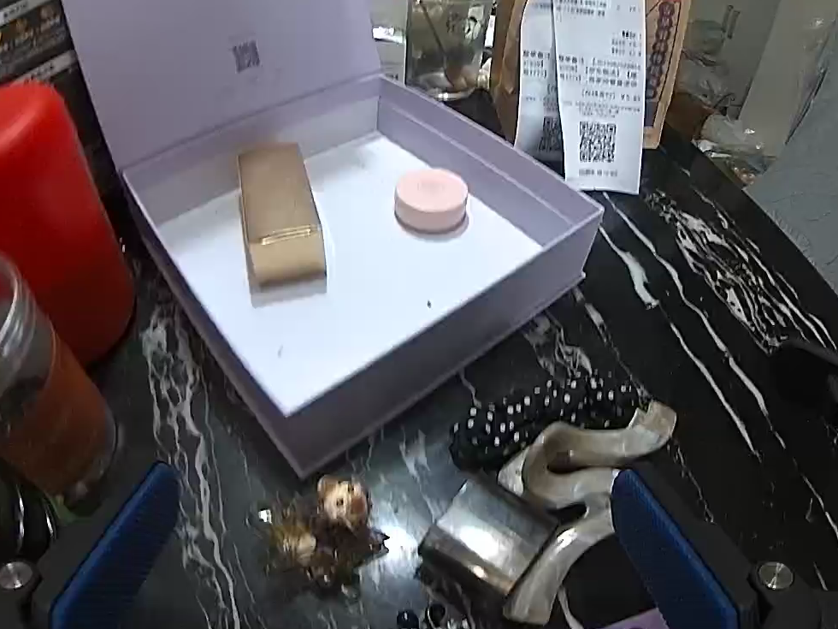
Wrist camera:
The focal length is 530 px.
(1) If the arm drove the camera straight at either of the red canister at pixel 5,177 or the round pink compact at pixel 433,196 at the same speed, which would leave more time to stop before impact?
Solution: the round pink compact
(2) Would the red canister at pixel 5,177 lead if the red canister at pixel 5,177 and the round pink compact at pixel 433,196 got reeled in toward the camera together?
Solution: yes
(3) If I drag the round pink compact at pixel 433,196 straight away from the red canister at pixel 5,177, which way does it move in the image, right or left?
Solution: right
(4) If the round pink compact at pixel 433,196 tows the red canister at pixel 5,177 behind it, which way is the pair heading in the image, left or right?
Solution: right
